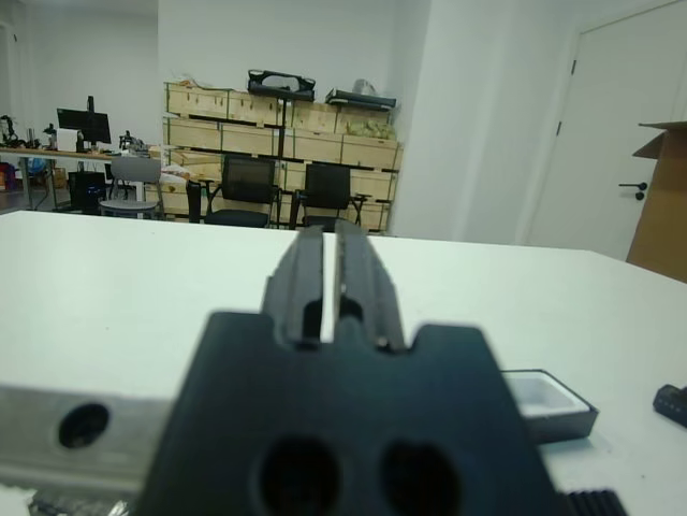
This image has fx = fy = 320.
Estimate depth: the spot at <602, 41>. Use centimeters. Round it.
around 213cm

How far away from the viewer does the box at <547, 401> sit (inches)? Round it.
around 9in

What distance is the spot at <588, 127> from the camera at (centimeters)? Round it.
around 223cm

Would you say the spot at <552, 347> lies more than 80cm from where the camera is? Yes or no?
no

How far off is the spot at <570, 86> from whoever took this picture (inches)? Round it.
around 95in

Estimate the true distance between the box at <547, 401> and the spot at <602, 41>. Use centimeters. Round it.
around 306cm

